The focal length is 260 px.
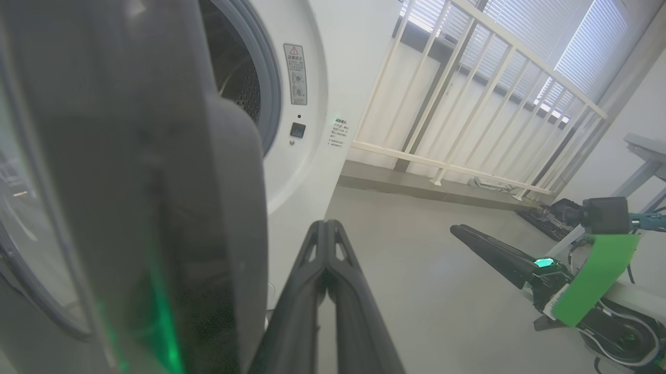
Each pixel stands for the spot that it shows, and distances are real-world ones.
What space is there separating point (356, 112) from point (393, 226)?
2.737 ft

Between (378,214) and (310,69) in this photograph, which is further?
(378,214)

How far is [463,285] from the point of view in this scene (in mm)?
931

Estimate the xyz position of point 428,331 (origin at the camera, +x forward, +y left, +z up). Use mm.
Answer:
(701, -265, -415)

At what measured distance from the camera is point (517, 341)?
769mm

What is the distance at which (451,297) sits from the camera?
853 mm

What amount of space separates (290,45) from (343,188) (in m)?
1.009

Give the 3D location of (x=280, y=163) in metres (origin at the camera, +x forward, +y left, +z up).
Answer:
(0.414, 0.083, 0.027)

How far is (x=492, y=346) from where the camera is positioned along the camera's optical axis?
722 millimetres

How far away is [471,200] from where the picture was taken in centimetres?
162.6

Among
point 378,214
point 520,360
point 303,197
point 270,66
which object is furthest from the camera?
point 378,214

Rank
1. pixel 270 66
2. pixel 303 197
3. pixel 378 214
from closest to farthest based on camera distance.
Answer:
pixel 270 66
pixel 303 197
pixel 378 214

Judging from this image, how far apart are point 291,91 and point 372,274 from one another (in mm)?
660

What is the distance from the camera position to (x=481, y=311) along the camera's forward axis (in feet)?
2.746

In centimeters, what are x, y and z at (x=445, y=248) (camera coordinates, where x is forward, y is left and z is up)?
(111.4, -49.0, -29.6)

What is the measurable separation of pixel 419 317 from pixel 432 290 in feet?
0.483

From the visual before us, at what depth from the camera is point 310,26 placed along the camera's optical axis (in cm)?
32.4

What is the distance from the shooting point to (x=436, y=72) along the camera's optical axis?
130.2cm

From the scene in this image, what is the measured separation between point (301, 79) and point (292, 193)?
0.182 metres

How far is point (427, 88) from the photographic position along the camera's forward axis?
1.335m

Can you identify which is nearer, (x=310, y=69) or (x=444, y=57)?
(x=310, y=69)

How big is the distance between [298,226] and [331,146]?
0.166 metres

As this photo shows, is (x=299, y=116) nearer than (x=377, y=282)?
Yes
